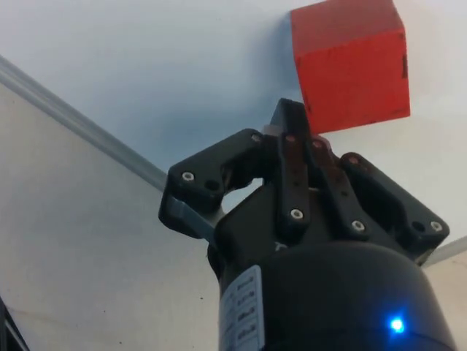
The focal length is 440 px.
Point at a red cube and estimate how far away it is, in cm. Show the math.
Position in the image: (350, 62)
Edge pixels: (297, 71), (406, 52)
Size in the image = √((406 − 297)² + (71 − 52)²) = 111 px
Physical size ≈ 4.6 cm
Depth = focal length × physical size ÷ size in the image = 440 × 4.6 ÷ 111 = 18.2 cm
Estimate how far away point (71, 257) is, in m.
0.427
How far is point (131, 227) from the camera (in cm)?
39.2
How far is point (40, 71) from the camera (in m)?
0.285
